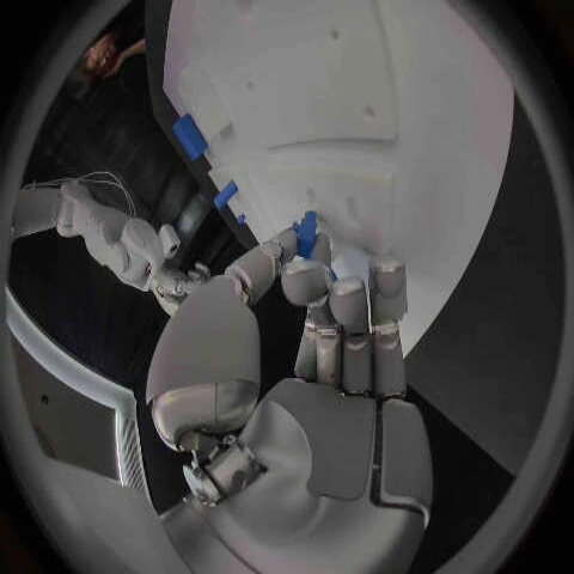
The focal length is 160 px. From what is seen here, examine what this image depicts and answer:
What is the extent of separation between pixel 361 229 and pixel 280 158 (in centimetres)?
7.9

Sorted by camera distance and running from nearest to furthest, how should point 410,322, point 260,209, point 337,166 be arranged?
point 337,166 → point 410,322 → point 260,209

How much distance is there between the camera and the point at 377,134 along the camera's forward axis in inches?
2.18

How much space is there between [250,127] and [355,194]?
101 millimetres

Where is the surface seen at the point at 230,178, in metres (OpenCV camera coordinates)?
(-0.088, -0.131, 0.209)

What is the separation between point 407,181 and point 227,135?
0.180m

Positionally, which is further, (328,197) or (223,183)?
(223,183)

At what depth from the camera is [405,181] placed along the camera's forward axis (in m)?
0.062

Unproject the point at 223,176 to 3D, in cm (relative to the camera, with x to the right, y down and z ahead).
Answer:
(-10.7, -14.4, 22.2)

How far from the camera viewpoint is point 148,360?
1091mm

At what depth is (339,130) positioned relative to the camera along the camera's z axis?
67 mm

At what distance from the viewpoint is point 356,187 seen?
8.5 centimetres

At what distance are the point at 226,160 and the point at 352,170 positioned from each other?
195 millimetres

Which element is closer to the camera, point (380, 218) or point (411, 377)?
point (380, 218)

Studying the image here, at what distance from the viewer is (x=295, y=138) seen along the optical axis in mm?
90

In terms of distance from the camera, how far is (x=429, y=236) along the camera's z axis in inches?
2.73

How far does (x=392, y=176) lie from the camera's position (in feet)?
0.216

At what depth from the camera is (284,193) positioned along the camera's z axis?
0.150 meters

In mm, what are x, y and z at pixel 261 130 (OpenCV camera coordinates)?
(-23, -102, 106)

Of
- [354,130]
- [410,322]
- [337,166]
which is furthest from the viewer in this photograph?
[410,322]

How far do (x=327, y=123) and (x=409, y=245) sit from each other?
77 millimetres

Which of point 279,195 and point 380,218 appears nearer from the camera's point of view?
point 380,218

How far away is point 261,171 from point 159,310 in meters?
1.510
